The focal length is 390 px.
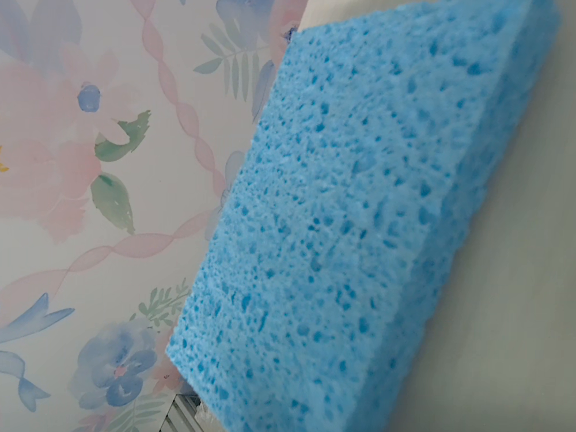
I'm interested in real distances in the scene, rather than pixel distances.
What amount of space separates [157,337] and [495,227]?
58.3cm

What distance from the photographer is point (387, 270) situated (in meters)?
0.10

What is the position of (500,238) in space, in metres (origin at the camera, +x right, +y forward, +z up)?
(0.049, 0.101, -0.006)

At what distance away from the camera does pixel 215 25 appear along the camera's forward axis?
1.751ft

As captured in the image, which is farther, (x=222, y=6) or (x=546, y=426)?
(x=222, y=6)

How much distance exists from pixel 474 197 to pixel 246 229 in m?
0.07

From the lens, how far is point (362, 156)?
0.369 feet

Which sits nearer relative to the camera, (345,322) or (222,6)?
(345,322)

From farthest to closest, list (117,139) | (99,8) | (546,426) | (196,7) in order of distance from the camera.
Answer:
(196,7) → (117,139) → (99,8) → (546,426)

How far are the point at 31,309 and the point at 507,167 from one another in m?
0.52

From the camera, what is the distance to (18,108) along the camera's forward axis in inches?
15.08

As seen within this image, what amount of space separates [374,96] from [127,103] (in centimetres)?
42.9

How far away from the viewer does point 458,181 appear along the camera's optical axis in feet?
0.32

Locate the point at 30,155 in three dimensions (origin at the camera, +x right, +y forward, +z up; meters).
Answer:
(-0.290, 0.400, 0.064)

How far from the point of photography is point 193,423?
61.2cm

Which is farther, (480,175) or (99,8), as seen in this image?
(99,8)

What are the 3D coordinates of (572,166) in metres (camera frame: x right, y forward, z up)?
(0.061, 0.097, 0.009)

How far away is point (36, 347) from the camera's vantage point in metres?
0.46

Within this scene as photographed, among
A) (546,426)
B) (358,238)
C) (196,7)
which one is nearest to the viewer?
(546,426)

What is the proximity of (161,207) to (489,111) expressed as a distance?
49.6 cm

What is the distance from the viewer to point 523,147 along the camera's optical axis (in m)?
0.10

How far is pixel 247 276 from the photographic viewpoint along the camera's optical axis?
0.412 feet

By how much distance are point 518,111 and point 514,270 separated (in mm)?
35
